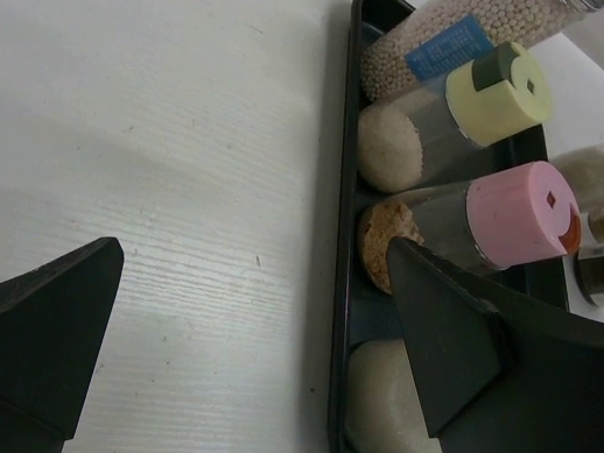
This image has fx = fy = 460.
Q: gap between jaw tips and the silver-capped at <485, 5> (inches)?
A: 8.1 inches
